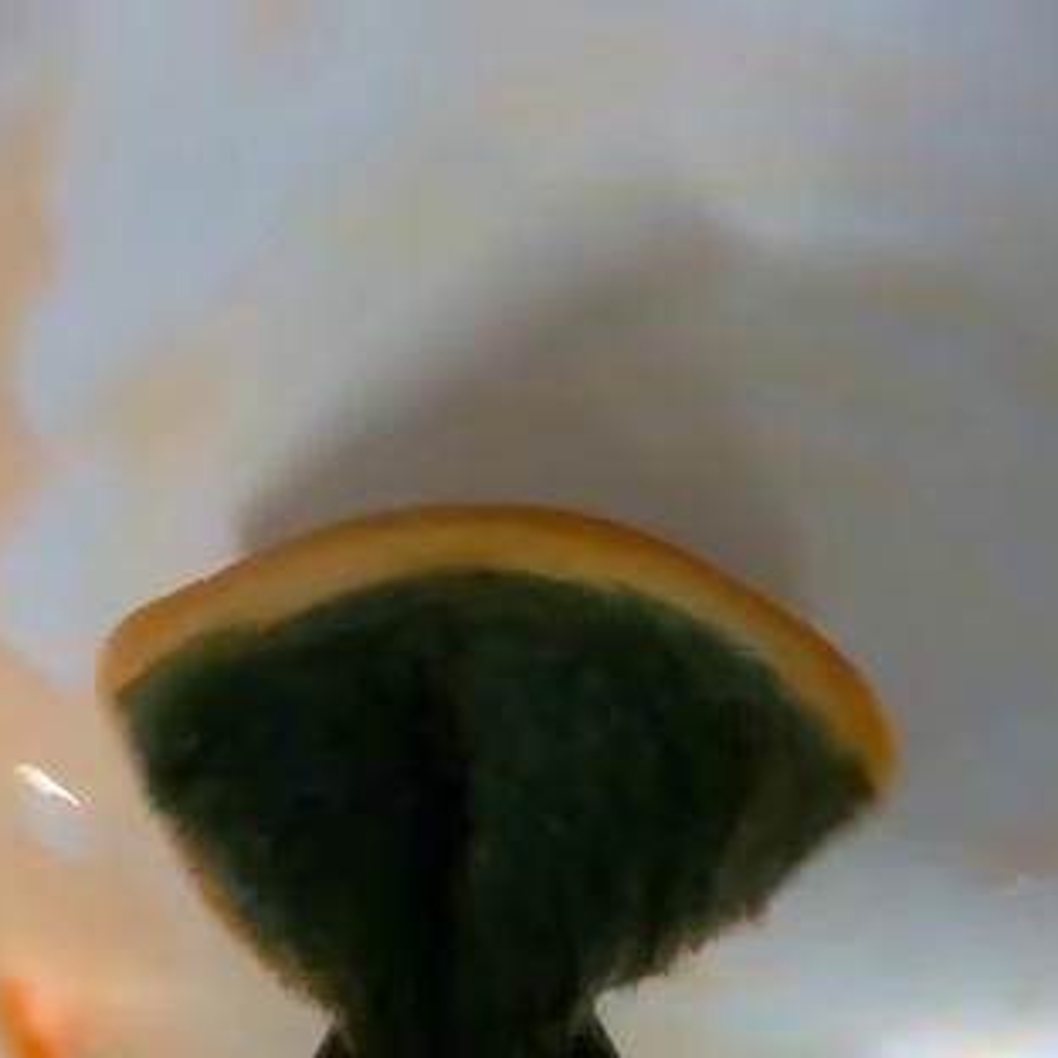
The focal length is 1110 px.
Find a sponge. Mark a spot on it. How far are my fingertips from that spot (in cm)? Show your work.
Where the fingertips would meet: at (468, 1002), depth ≈ 9.5 cm
Sponge: at (510, 747), depth ≈ 8.5 cm
Ahead = object depth − fingertip depth = 8.5 − 9.5 = -1.0 cm
Right of the fingertips ≈ 0.3 cm
Down from the fingertips ≈ -2.3 cm
Straight-line distance = √(ahead² + right² + down²) = √((-1.0)² + 0.3² + (-2.3)²) = 2.5 cm
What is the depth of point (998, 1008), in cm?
9.8
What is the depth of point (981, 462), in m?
0.090
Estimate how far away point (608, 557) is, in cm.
9.2
